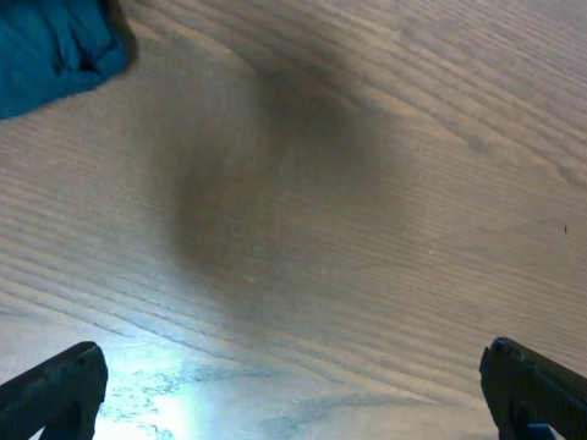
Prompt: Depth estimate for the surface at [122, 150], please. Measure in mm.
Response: 239mm.

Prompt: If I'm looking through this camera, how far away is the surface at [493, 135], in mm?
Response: 296mm.

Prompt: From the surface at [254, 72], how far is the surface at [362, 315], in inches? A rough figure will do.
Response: 7in.

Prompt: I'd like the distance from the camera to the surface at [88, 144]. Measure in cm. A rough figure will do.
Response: 24cm.

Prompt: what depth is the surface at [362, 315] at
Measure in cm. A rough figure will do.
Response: 26cm.

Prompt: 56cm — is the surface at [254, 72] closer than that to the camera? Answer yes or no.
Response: Yes.

